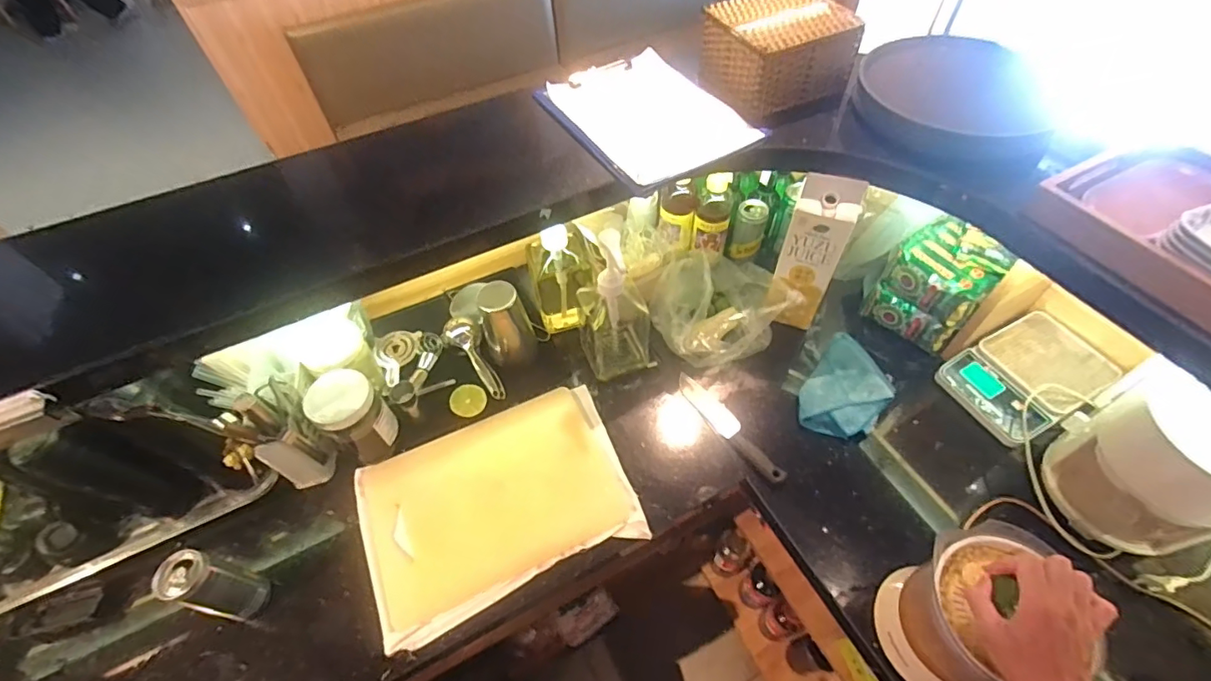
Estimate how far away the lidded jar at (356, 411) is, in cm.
77.7
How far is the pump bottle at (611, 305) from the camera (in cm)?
81.0
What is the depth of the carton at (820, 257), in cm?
83.8
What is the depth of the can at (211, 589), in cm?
65.4
